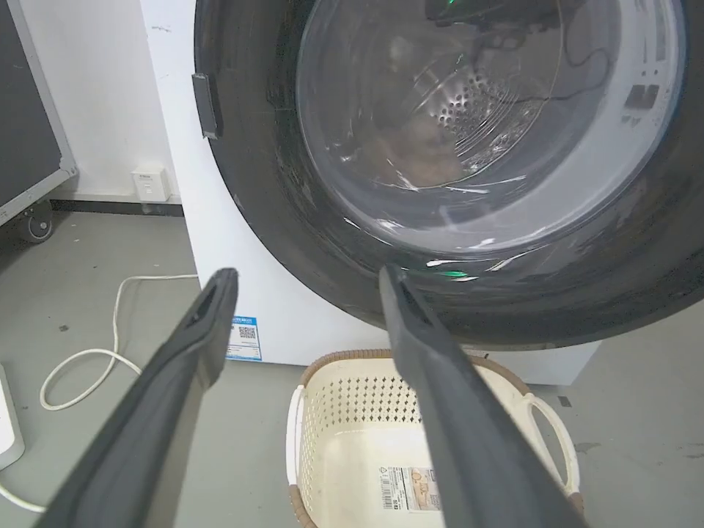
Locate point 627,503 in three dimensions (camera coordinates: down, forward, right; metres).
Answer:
(0.333, 0.520, 0.382)

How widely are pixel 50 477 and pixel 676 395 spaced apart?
1.035 meters

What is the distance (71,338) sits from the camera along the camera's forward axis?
0.675 metres

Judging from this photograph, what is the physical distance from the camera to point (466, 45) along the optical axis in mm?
369

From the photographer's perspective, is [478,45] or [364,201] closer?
[478,45]

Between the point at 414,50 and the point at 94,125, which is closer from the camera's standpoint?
the point at 414,50

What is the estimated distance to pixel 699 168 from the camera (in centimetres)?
34.1

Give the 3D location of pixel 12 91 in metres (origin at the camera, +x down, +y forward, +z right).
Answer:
(-0.423, 0.751, -0.826)

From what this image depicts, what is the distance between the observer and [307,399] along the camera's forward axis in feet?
1.550

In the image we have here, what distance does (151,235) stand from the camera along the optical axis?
987 millimetres

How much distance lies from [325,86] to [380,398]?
43.7 cm

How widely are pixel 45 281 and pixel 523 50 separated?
3.508 feet

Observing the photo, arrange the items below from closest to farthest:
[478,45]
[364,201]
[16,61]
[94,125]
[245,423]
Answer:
[478,45] → [364,201] → [245,423] → [16,61] → [94,125]

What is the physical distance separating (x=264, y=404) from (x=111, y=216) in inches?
34.57

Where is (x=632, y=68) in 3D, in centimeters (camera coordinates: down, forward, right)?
(-19.0, 35.6, 27.1)

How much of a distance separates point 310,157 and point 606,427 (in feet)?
2.083

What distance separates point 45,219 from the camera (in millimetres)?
940

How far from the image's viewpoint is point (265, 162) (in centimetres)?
37.7

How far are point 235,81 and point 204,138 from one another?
0.066 m

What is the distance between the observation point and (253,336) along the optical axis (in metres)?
0.584

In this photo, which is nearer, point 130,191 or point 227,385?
point 227,385

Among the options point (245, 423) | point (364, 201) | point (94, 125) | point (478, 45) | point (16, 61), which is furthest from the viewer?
point (94, 125)

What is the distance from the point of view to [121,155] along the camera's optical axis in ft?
3.197
